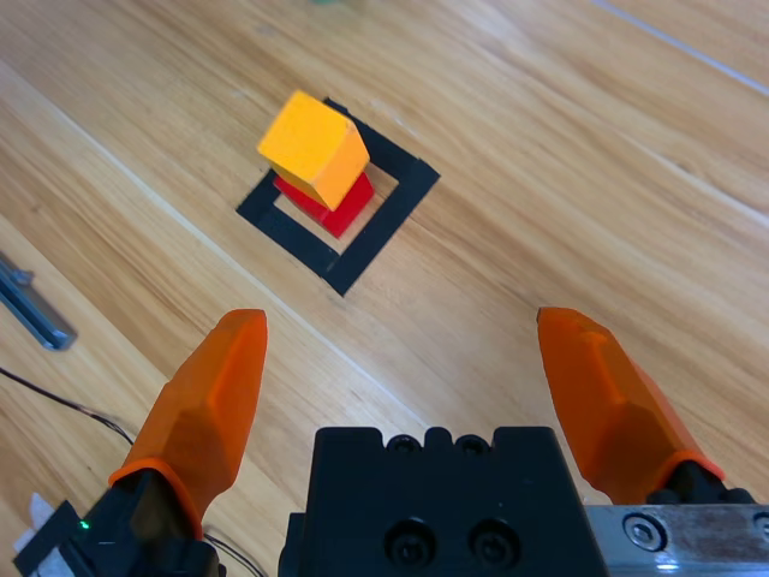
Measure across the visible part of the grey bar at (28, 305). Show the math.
Real span ≈ 2.3 cm
Edge pixels: (17, 317), (40, 294)
Span in pixels = √((40 - 17)² + (317 - 294)²) = 33 px
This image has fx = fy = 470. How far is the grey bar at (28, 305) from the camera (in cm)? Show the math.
Distance = focal length × real span / span in pixels = 470 × 2.3 / 33 = 32.8 cm
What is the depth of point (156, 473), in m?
0.084
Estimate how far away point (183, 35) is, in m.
0.362
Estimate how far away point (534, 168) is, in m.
0.299
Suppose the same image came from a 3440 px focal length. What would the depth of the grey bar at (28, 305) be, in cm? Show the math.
Distance = focal length × real span / span in pixels = 3440 × 2.3 / 33 = 239.8 cm
